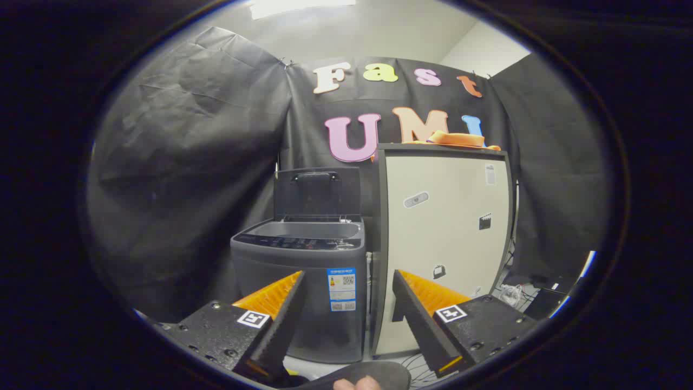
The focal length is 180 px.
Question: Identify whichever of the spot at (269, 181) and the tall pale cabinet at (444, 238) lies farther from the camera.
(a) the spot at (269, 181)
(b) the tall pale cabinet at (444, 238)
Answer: (a)

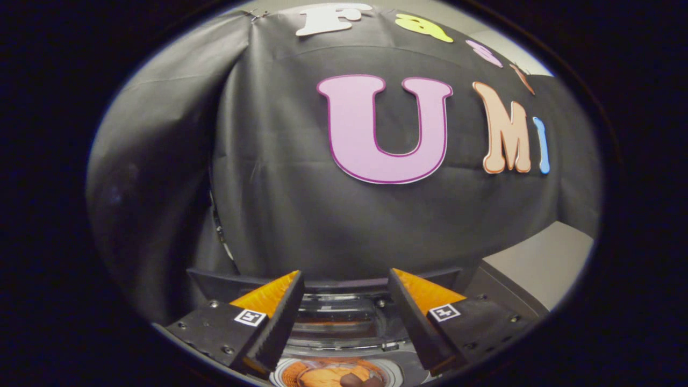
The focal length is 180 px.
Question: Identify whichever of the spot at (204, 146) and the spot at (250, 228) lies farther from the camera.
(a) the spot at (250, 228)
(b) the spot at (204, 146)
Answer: (a)

